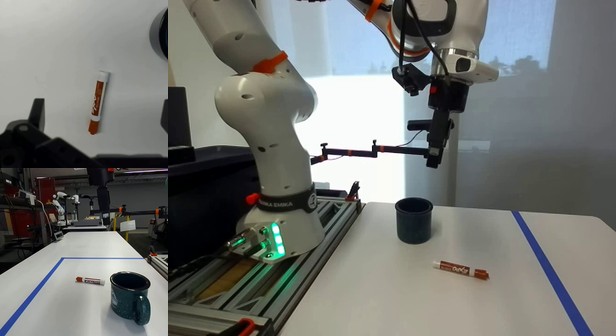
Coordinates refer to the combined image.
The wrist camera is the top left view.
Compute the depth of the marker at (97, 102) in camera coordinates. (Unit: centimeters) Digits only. 39.8
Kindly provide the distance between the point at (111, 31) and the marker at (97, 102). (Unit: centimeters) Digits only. 12.6
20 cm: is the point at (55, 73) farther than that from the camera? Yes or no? Yes
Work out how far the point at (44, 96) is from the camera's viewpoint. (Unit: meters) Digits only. 0.424
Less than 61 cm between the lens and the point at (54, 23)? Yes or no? Yes
